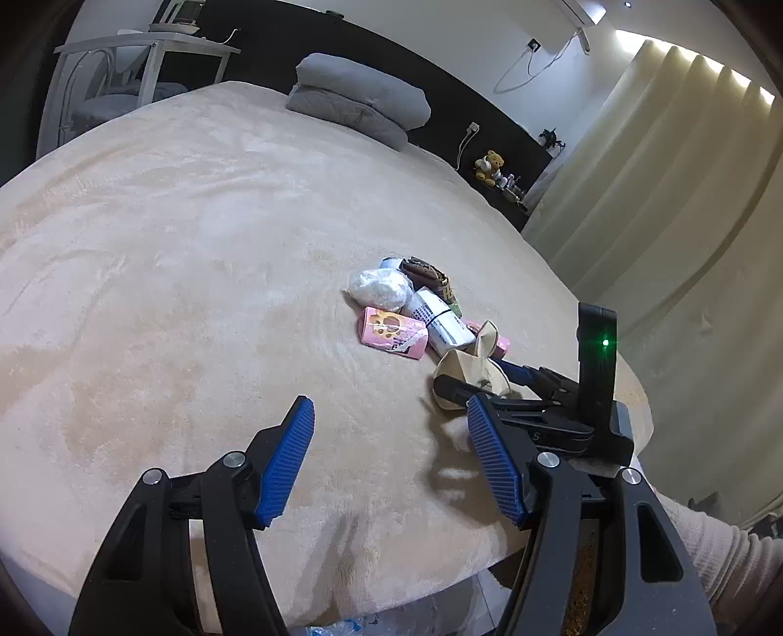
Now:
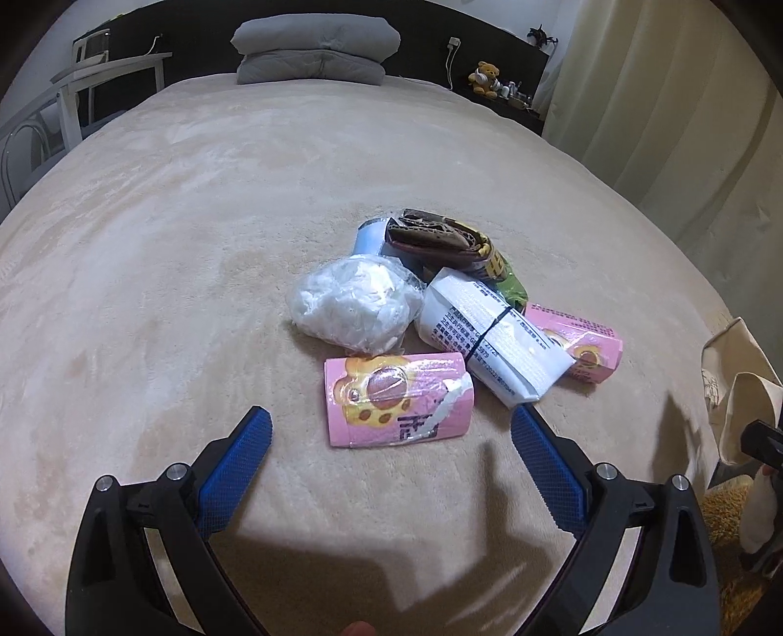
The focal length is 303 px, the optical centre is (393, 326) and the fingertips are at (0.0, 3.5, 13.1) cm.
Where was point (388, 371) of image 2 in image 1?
[393, 318]
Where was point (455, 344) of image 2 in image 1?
[422, 318]
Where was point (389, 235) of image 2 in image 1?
[402, 265]
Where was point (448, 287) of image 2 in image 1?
[424, 294]
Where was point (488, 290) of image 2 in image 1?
[442, 301]
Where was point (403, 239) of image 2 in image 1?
[408, 269]
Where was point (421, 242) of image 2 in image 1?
[416, 272]
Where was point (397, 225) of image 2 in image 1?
[406, 262]
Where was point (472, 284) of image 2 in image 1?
[435, 296]
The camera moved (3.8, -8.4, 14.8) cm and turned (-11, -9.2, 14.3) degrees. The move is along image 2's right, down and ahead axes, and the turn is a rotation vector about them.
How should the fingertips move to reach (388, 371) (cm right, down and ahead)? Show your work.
Match in image 1: (393, 318)
Lens distortion: small
Without the rotation = (393, 318) rotated by (11, 9.2, -14.3) degrees = (433, 253)
Parallax in y = 253 - 371 = -118 px
Pixels from centre = 253 - 326 = -73 px
Depth = (focal length * move down - pixels from centre * move ahead) / parallax = (303 * (-8.4) - (-73) * 14.8) / (-118) = (-2545.2 - (-1080.4)) / (-118) = -1464.8 / (-118) = 12.4 cm
Right of the camera = (x - centre x) * depth / focal length = (388 - 393) * 12.4 / 303 = -0.2 cm
Down from the camera = (y - centre y) * depth / focal length = (371 - 326) * 12.4 / 303 = 1.8 cm
Offset = (right, down, depth) - fingertips = (-0.2, 1.8, 12.4) - (0.0, 3.5, 13.1) = (-0.2, -1.7, -0.7) cm
Is that point where the fingertips would close? maybe
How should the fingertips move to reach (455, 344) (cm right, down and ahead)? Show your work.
Match in image 1: (422, 318)
Lens distortion: small
Without the rotation = (422, 318) rotated by (11, 9.2, -14.3) degrees = (463, 244)
Parallax in y = 244 - 344 = -100 px
Pixels from centre = 244 - 326 = -82 px
Depth = (focal length * move down - pixels from centre * move ahead) / parallax = (303 * (-8.4) - (-82) * 14.8) / (-100) = (-2545.2 - (-1213.6)) / (-100) = -1331.6 / (-100) = 13.3 cm
Right of the camera = (x - centre x) * depth / focal length = (455 - 393) * 13.3 / 303 = 2.7 cm
Down from the camera = (y - centre y) * depth / focal length = (344 - 326) * 13.3 / 303 = 0.8 cm
Offset = (right, down, depth) - fingertips = (2.7, 0.8, 13.3) - (0.0, 3.5, 13.1) = (2.7, -2.7, 0.2) cm
Is that point where the fingertips would close? no
